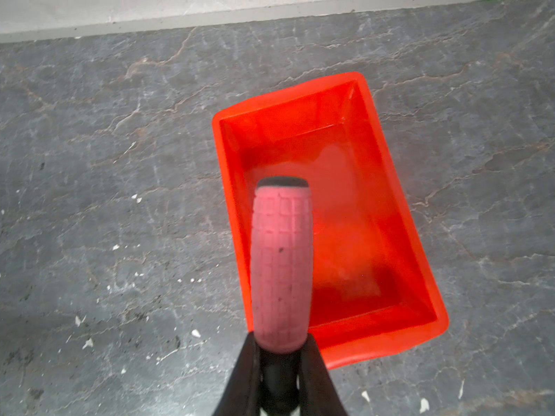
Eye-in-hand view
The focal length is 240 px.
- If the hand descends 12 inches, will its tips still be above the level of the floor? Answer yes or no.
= No
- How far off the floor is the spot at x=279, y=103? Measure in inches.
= 2.4
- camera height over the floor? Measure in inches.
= 9.4
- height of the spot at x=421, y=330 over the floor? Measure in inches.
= 2.5
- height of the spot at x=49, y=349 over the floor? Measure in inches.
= 0.0
